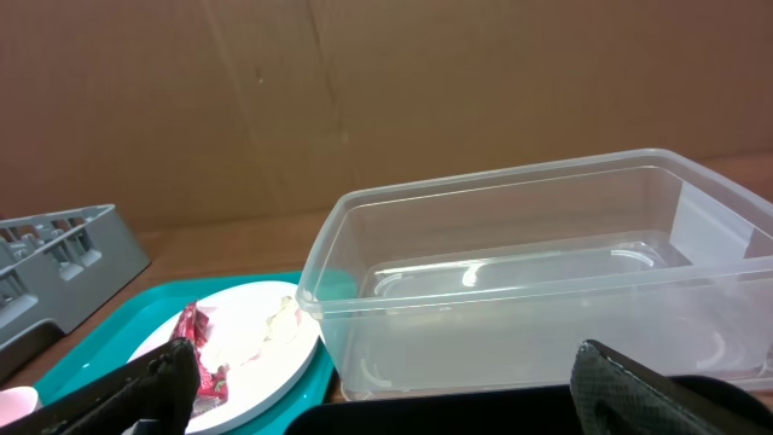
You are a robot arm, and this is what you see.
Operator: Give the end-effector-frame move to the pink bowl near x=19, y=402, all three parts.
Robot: 28.9 cm to the left, 19.2 cm down, 14.5 cm forward.
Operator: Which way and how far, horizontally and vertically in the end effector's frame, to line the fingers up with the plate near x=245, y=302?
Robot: 15.3 cm to the left, 19.4 cm down.
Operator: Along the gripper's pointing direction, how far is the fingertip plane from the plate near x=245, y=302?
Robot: ~27.9 cm.
